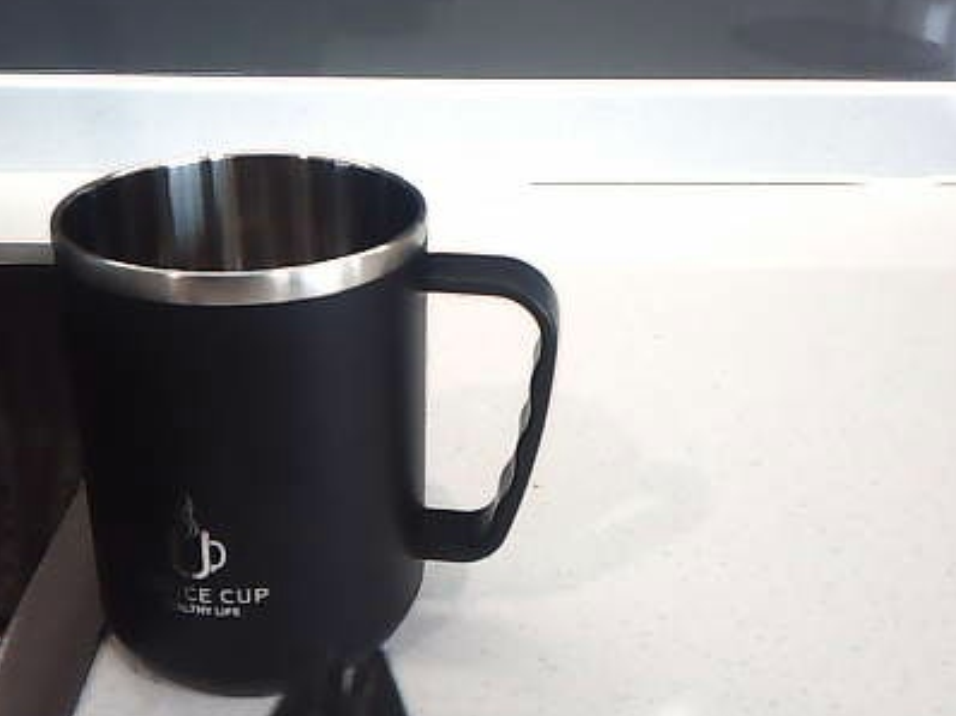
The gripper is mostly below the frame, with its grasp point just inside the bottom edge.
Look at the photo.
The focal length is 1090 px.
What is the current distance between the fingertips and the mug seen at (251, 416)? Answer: About 132 mm
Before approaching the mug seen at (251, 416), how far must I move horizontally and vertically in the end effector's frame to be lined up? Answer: Left 35 mm; down 60 mm
